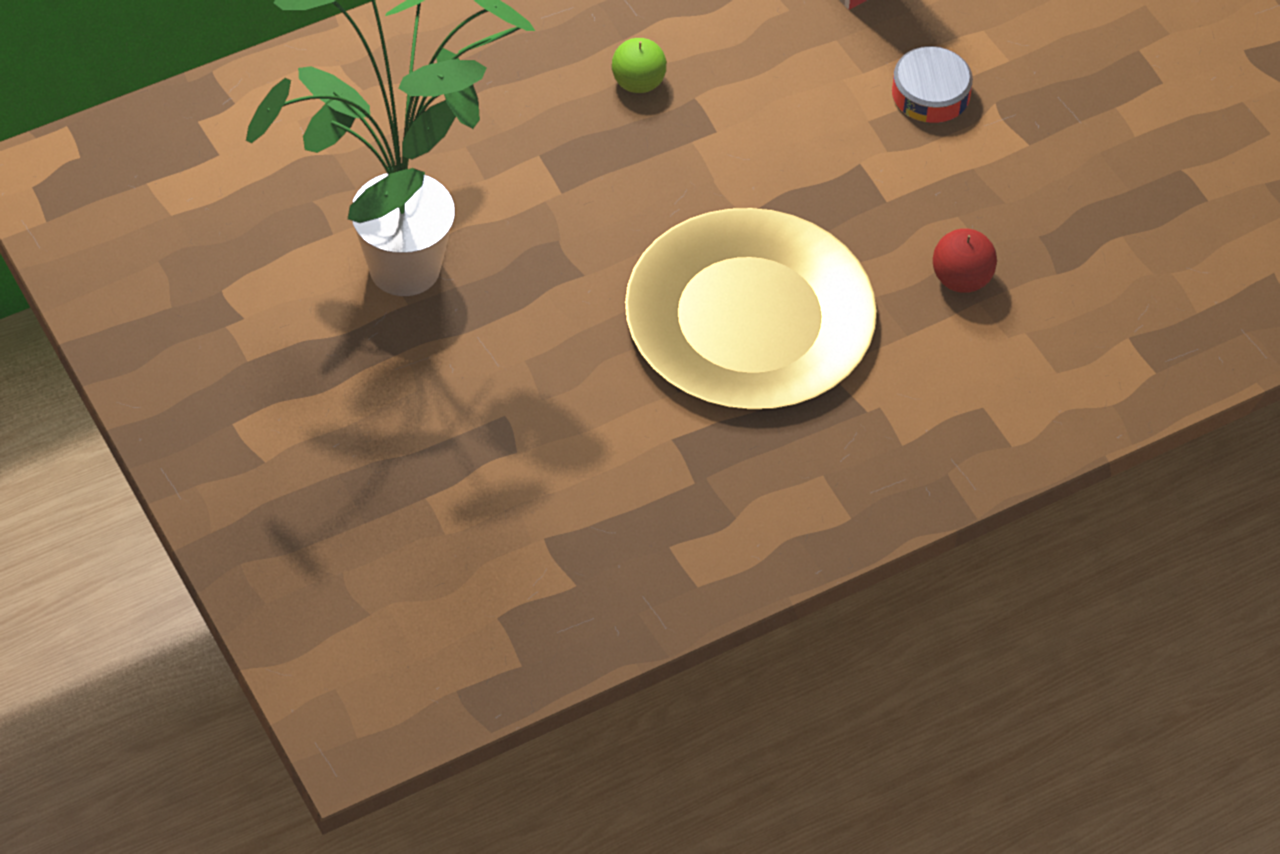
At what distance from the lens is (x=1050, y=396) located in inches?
140.35

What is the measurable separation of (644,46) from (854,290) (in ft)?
1.204

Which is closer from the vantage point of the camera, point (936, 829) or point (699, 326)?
point (699, 326)

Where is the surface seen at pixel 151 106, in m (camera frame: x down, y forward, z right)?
(-0.344, 3.747, -0.524)

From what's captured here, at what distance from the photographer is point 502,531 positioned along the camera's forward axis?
3.449m

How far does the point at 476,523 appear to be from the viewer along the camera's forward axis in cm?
345.4

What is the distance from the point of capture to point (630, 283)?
142.08 inches

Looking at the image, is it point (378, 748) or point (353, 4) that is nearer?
point (378, 748)

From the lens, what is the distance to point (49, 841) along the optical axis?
3984mm

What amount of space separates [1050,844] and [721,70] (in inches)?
38.38

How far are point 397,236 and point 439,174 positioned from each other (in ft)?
0.616

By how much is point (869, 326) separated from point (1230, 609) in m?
0.852

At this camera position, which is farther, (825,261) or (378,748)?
(825,261)

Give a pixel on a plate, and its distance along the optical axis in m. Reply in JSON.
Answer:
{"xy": [751, 308], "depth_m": 3.612}

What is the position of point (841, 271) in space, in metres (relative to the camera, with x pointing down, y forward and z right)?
(-0.162, 3.632, 0.209)

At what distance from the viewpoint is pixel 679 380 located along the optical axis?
354.1cm

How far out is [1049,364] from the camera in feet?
11.772

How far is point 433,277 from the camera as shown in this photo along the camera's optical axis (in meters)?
3.606
